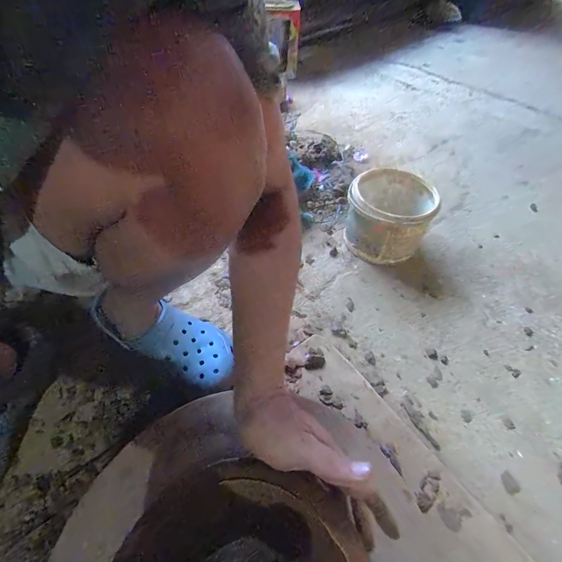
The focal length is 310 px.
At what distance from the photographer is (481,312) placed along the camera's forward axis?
63.8 cm

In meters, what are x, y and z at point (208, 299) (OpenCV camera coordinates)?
(-0.150, 0.039, 0.646)

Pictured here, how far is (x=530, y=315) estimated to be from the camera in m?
0.641

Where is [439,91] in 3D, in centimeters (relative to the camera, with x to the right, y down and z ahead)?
(62.1, -74.3, 123.0)

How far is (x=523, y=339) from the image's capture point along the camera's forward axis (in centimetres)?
60.8

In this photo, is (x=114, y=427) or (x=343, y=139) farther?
(x=343, y=139)

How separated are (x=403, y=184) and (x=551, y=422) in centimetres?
51.6

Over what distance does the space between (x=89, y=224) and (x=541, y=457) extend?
2.248 ft

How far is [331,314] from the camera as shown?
2.062 ft

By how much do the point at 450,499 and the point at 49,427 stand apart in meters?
0.601

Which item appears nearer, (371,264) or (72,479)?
(72,479)

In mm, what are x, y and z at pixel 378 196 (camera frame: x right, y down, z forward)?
(239, -206, 764)

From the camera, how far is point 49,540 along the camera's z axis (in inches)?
16.02

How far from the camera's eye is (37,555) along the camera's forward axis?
39.6cm

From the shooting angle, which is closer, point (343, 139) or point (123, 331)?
point (123, 331)

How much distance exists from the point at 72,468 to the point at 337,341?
458 mm

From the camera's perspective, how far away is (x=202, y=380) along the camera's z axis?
1.589 ft

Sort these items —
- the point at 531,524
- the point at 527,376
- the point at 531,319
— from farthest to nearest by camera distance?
the point at 531,319 > the point at 527,376 > the point at 531,524

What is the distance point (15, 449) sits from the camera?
46.1 cm

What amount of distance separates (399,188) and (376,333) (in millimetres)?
346

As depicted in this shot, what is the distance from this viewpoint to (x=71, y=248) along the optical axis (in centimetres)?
28.1

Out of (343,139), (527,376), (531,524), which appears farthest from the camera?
(343,139)

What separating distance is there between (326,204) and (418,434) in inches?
22.19
